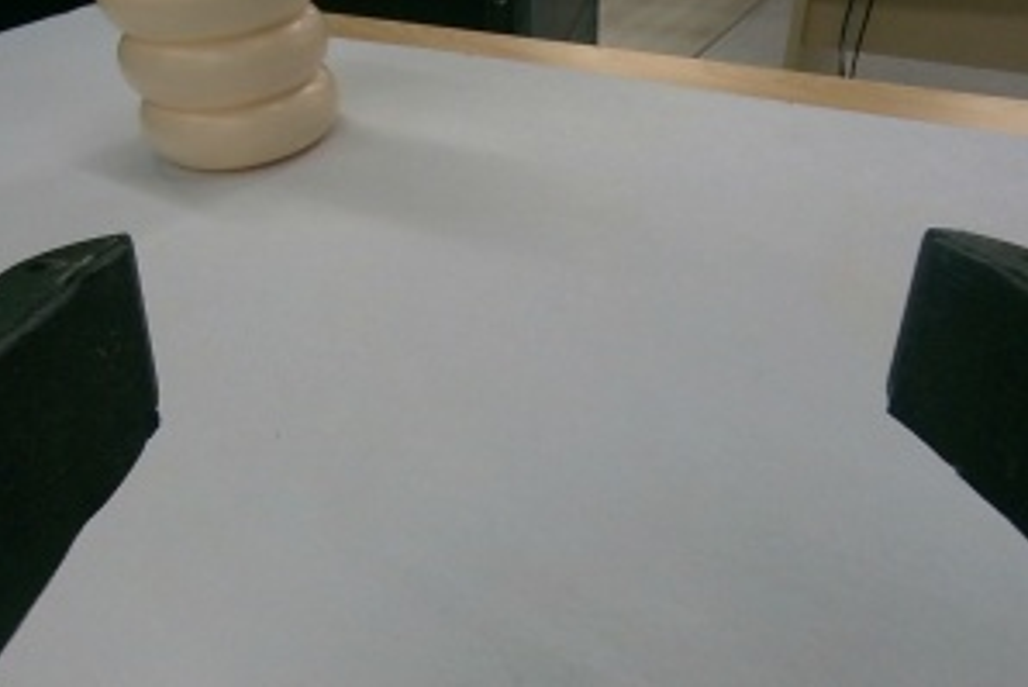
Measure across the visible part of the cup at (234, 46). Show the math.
Real size ~ 9.5 cm
Edges: (123, 64), (324, 32)
Size in the image = sqrt((324 - 123)**2 + (64 - 32)**2) = 204 px
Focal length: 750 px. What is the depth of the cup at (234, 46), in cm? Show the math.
Distance = focal length * real size / size in the image = 750 * 9.5 / 204 = 34.9 cm
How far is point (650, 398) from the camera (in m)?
0.227
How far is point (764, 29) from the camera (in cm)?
265.8
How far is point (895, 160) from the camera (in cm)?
33.6
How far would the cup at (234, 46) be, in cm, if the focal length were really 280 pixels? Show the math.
Distance = focal length * real size / size in the image = 280 * 9.5 / 204 = 13.0 cm
